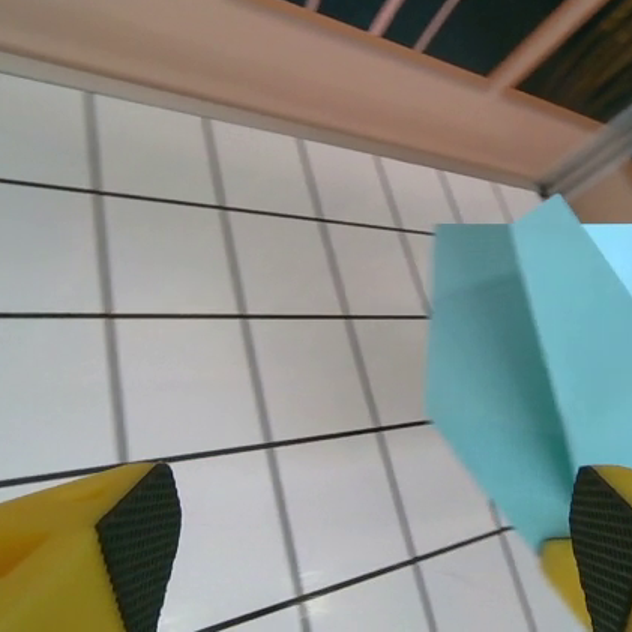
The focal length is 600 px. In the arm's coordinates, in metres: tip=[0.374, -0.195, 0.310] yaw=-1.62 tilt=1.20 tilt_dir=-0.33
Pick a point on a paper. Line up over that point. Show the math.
Paper: at (554, 377)
Spot straight below the gripper: below the picture
Offset right in the picture ≈ 0.121 m
Offset up in the picture ≈ 0.078 m
Picture right, in the arm's axes = (cos(yaw), sin(yaw)) = (cos(-1.62), sin(-1.62)) = (-0.049, -0.999)
Picture up, in the arm's axes = (-sin(yaw), cos(yaw)) = (0.999, -0.049)
Move = offset right × picture right + offset up × picture up = 0.121 × (-0.049, -0.999) + 0.078 × (0.999, -0.049) = (0.072, -0.125) m
Goal = tip + move = (0.374, -0.195) + (0.072, -0.125) = (0.446, -0.320) m
Distance to move = √(0.072² + (-0.125)²) = 0.144 m
Already lined up (within 0.02 m)? 0.144 ≥ 0.02, so no
